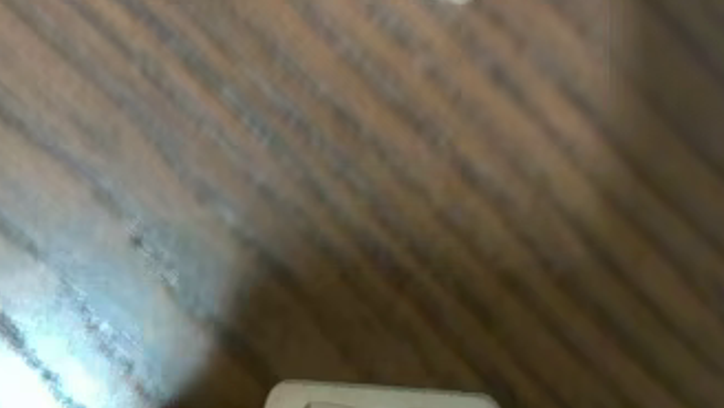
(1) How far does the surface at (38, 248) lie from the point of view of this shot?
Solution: Approximately 93 mm
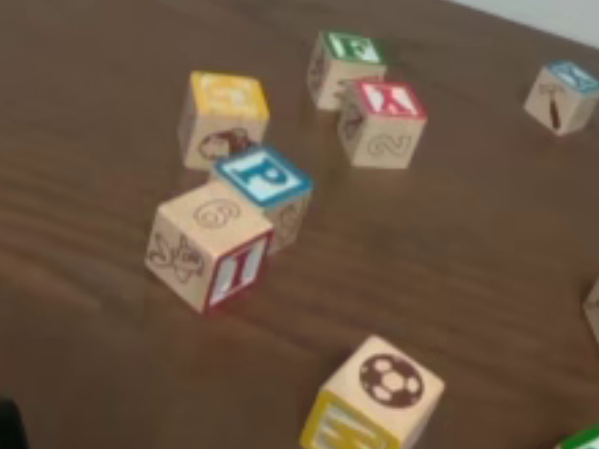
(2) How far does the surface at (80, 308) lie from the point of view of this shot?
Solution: Approximately 317 mm
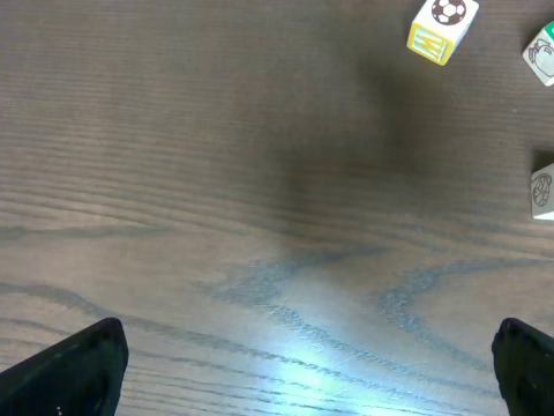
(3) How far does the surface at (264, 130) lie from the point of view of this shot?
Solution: Approximately 267 mm
